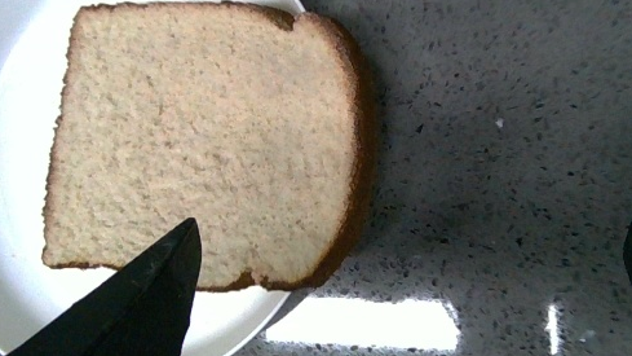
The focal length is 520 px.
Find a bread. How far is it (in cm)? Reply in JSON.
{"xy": [224, 114], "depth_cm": 18.2}
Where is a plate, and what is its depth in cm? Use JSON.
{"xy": [5, 60], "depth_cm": 22.9}
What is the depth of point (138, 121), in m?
0.196
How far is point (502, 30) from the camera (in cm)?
18.9
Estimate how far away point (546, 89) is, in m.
0.183
